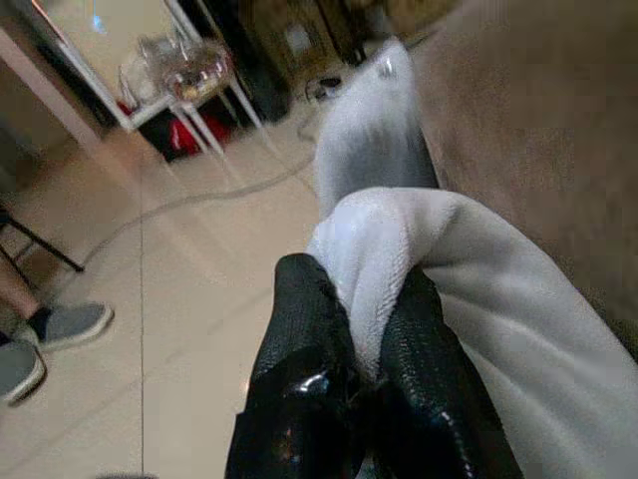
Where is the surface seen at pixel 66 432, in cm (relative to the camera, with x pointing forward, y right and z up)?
(87.1, -55.2, -42.6)

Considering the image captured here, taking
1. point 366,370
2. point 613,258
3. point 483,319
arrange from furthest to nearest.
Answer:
point 613,258 → point 483,319 → point 366,370

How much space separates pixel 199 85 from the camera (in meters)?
1.56

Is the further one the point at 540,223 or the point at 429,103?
the point at 429,103

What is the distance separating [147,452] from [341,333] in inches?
33.72

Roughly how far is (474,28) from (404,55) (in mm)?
195

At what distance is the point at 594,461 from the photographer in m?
0.08

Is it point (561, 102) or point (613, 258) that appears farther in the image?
point (561, 102)

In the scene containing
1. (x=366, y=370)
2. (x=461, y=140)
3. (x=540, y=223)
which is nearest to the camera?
(x=366, y=370)

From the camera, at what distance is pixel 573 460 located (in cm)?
8.4

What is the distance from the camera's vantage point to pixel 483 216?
0.11 metres

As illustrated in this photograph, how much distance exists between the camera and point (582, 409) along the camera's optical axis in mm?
87

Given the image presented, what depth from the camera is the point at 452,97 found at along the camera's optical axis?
10.77 inches

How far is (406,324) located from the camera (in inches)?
2.43

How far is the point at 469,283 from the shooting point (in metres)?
0.10

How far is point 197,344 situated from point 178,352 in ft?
0.17

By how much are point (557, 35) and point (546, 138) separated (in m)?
0.08

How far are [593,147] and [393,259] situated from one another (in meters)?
0.15

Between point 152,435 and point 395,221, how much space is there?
2.845ft

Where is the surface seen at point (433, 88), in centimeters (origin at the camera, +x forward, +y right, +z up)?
(30.6, 8.5, 11.2)

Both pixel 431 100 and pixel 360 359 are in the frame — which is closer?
pixel 360 359

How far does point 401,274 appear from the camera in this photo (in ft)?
0.22

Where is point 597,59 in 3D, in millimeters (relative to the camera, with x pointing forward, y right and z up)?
(194, 133, 85)
